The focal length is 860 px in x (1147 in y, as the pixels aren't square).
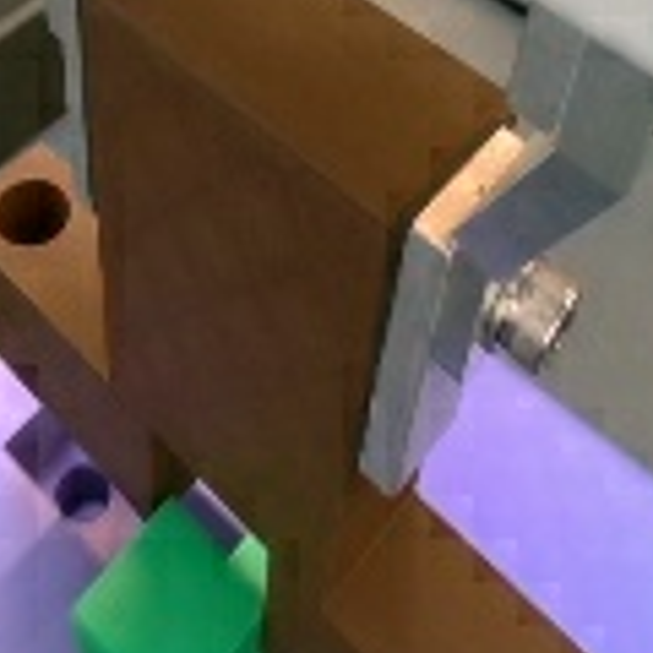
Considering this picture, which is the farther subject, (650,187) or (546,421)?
(650,187)

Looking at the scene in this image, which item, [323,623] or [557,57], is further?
[323,623]

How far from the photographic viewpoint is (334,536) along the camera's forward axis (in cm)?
15.5

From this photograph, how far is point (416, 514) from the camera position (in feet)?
0.60

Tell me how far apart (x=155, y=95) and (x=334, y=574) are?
0.07 m

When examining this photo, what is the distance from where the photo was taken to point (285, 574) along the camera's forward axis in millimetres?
171

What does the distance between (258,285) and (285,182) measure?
18 mm

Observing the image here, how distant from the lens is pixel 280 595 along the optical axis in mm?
177

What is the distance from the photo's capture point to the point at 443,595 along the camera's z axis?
173 mm

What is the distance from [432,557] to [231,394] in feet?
0.17

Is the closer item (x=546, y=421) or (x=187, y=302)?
(x=187, y=302)

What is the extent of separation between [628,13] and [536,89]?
3.2 centimetres

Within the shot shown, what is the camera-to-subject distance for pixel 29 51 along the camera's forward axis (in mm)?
395

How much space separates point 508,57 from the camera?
49.2 centimetres

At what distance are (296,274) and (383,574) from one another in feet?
0.20

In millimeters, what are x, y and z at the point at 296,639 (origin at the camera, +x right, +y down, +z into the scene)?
(-6, 50, 178)

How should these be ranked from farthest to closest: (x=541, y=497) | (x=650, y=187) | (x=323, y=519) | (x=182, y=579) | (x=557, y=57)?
(x=650, y=187), (x=541, y=497), (x=182, y=579), (x=323, y=519), (x=557, y=57)

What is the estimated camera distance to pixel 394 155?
0.12 meters

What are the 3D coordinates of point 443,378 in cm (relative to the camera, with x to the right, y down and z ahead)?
(1.7, 0.6, 13.2)

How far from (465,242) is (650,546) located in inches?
7.12

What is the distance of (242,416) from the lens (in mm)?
158

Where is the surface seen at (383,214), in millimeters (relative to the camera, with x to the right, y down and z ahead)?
(7, -11, 118)

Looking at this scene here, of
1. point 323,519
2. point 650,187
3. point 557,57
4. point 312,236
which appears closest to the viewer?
point 557,57
